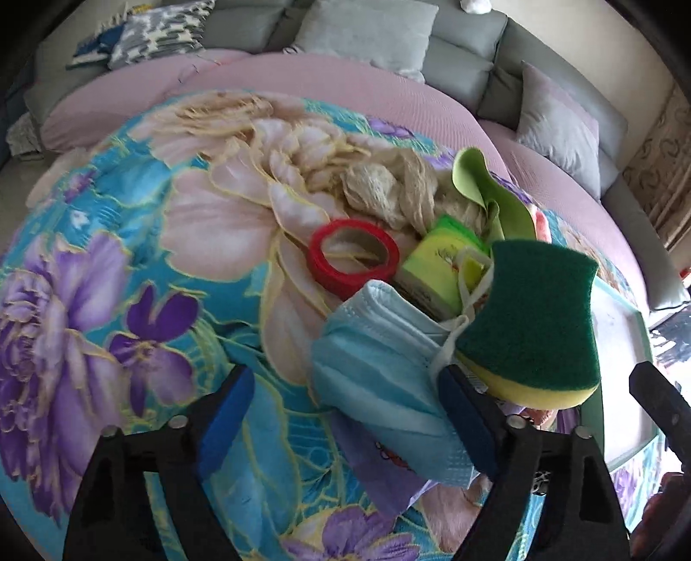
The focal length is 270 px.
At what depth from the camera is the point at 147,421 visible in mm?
95

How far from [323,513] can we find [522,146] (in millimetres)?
865

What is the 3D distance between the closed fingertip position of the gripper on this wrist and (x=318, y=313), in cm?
3.7

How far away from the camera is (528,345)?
9.5cm

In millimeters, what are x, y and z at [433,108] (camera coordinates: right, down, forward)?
(183, -388, 420)

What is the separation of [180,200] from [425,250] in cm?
17.8

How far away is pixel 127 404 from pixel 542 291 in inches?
8.78

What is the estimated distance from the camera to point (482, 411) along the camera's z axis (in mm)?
74

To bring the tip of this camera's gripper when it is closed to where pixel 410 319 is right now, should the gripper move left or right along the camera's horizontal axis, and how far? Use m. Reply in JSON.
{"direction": "right", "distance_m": 0.027}

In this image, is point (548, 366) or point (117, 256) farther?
point (117, 256)

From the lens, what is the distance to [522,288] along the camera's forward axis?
0.378ft

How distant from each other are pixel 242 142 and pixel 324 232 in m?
0.14

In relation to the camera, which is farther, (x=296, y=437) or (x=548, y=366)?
(x=296, y=437)

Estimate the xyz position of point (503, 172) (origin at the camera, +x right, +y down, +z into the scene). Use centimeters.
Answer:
(30.0, -23.5, 39.3)

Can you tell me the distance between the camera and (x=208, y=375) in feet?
0.39

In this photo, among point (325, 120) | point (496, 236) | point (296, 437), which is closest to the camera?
point (296, 437)

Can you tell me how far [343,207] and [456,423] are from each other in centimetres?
16.6

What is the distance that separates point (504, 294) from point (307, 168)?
180 mm

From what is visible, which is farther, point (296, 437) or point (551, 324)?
point (296, 437)

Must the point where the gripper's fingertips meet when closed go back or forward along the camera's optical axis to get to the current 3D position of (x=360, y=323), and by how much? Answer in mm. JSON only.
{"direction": "back", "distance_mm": 26}

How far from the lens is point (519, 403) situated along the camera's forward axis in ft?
0.31

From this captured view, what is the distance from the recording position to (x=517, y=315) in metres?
0.11

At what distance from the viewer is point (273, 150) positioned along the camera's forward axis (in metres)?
0.21

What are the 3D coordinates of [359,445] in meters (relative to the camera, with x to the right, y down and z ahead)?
(0.007, 0.074, 0.118)

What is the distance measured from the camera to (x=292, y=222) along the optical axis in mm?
177

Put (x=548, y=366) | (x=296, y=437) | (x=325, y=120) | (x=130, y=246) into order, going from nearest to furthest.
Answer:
(x=548, y=366) < (x=296, y=437) < (x=130, y=246) < (x=325, y=120)

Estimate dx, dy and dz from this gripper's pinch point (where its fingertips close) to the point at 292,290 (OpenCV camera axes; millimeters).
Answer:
(-31, -39, 25)
